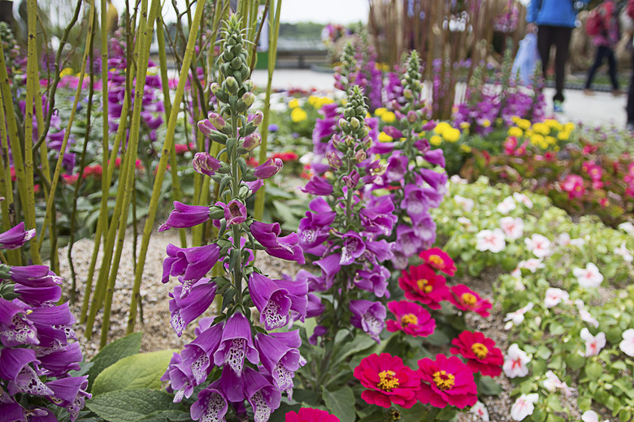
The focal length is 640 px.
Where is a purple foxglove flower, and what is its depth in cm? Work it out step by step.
Position in the image: (236, 345)
Edge pixels: (236, 373), (238, 312)
Apparent size = √((238 - 236)² + (373 - 312)²) = 61 px
Real size ≈ 4.6 cm
Distance from the camera = focal length · real size / apparent size = 640 · 4.6 / 61 = 48.3 cm
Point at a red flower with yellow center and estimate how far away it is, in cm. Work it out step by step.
Position in the image: (387, 381)
Edge pixels: (358, 365), (415, 396)
Apparent size = √((415 - 358)² + (396 - 365)²) = 65 px
Real size ≈ 5.4 cm
Distance from the camera = focal length · real size / apparent size = 640 · 5.4 / 65 = 53.2 cm
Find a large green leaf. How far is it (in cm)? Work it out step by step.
Position in the image: (133, 372)
Edge pixels: (93, 386), (175, 350)
Apparent size = √((175 - 93)² + (386 - 350)²) = 90 px
Real size ≈ 7.7 cm
Distance from the camera = focal length · real size / apparent size = 640 · 7.7 / 90 = 54.8 cm
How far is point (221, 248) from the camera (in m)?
0.485
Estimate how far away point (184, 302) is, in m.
0.486
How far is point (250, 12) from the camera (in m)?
0.566
